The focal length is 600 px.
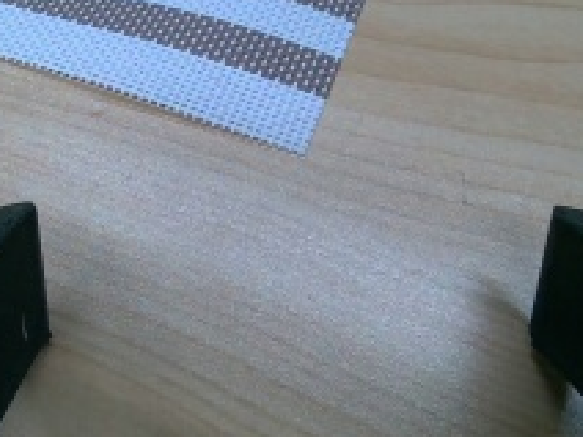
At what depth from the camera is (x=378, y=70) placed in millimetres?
129

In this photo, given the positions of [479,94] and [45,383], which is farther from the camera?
[479,94]

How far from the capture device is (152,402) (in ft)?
0.314

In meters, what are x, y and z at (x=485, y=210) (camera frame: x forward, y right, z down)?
(0.116, 0.036, -0.002)

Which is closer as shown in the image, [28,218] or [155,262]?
[28,218]

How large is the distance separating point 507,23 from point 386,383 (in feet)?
0.286

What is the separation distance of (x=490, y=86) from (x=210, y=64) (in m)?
0.060

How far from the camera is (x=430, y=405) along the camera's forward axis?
0.327ft

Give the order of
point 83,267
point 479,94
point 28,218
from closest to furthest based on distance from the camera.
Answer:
point 28,218
point 83,267
point 479,94

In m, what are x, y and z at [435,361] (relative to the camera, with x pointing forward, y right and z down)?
(0.103, 0.024, 0.024)

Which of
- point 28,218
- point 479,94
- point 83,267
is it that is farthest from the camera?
point 479,94

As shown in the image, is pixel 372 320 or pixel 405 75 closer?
pixel 372 320

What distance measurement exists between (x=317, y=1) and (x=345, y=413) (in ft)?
0.295

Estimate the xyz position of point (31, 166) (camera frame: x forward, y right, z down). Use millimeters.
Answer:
(113, -51, -10)

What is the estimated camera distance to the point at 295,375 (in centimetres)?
10.0

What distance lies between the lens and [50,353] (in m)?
0.098

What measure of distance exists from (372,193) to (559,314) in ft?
0.132

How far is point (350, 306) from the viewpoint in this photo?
106mm

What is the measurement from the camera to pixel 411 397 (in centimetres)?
10.0

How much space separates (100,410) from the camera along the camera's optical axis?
3.72 inches

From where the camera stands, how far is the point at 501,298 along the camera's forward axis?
0.357 ft

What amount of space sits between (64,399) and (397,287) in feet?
0.194

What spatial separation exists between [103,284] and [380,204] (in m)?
0.053
